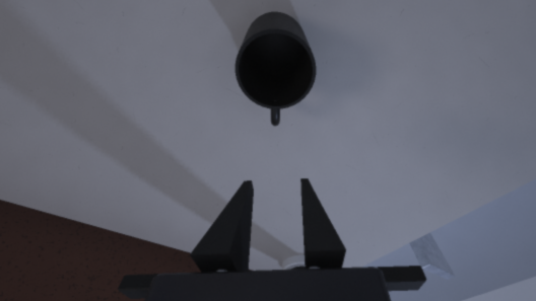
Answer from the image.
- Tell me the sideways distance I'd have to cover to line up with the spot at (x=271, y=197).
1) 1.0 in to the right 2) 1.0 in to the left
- 2) 1.0 in to the left
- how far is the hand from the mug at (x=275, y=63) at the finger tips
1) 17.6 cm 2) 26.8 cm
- 1) 17.6 cm
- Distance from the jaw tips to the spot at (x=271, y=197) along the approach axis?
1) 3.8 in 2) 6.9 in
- 2) 6.9 in
